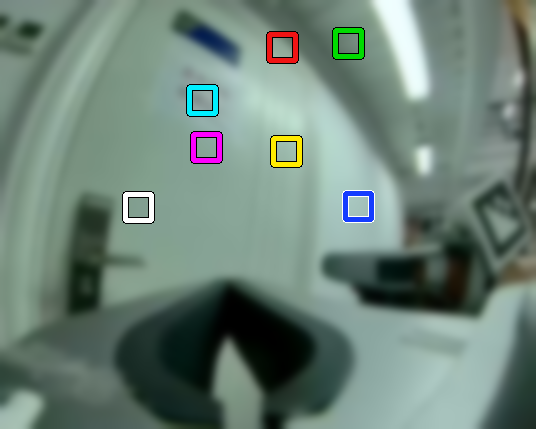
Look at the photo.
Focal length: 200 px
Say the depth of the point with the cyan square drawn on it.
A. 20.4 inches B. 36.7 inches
A. 20.4 inches
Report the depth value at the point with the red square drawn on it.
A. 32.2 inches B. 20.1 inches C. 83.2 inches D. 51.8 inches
A. 32.2 inches
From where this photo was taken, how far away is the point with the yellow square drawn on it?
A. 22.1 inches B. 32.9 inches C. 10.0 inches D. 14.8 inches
B. 32.9 inches
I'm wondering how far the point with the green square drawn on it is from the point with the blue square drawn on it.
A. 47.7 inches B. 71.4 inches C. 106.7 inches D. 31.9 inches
A. 47.7 inches
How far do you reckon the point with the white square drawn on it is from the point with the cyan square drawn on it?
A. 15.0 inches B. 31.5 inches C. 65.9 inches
A. 15.0 inches
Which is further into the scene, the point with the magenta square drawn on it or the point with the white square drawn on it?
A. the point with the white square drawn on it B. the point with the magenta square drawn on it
B. the point with the magenta square drawn on it
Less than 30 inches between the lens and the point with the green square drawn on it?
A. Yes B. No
B. No
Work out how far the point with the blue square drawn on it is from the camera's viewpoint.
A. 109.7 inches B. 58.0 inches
B. 58.0 inches
